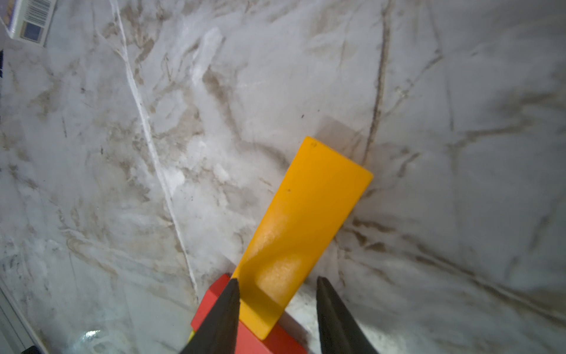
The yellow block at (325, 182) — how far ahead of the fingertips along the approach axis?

Roughly 0.006 m

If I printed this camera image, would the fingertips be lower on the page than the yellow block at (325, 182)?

Yes

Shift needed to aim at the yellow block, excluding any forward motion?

Right: 0.018 m; up: 0.051 m

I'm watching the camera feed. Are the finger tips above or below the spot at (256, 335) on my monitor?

Above

